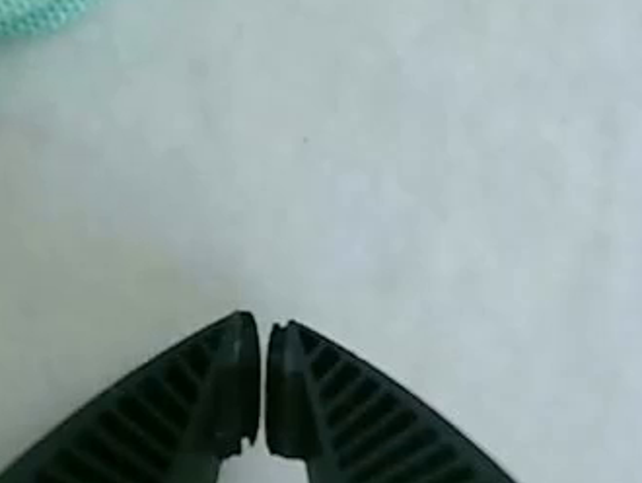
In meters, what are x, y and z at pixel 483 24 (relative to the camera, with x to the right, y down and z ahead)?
(0.033, -0.044, 0.176)

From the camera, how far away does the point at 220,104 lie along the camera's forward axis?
167 mm

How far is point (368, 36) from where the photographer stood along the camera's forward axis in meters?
0.173

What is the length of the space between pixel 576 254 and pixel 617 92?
3.4cm

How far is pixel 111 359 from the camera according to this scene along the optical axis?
0.522 ft

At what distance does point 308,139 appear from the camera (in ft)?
0.556

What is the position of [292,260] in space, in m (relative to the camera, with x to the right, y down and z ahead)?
(-0.005, 0.004, 0.167)

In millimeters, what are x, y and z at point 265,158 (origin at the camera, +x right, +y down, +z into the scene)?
(-11, -16, 168)

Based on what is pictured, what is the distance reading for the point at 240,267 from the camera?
16.5cm

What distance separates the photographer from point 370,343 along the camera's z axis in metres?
0.169

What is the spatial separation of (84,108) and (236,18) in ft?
0.110

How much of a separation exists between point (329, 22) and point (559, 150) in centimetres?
5.3

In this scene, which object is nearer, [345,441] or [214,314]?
[345,441]

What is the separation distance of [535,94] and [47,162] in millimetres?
96

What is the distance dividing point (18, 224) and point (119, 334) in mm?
27

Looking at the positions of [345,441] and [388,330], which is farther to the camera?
[388,330]

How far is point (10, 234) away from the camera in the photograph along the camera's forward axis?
0.517ft

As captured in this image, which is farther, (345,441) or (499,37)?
(499,37)

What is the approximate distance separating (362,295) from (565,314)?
4.3 cm

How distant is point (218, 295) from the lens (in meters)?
0.164

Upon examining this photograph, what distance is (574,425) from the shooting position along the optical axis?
180 millimetres
